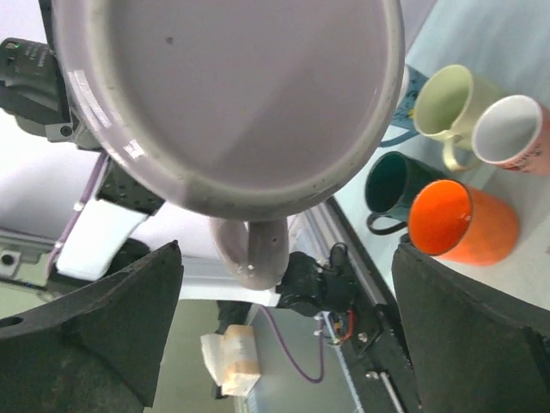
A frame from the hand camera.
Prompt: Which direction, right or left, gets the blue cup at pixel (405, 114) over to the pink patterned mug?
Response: right

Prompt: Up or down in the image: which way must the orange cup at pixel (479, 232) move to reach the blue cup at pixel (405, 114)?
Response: up

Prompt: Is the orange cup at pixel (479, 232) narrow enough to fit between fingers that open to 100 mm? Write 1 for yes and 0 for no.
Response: 1

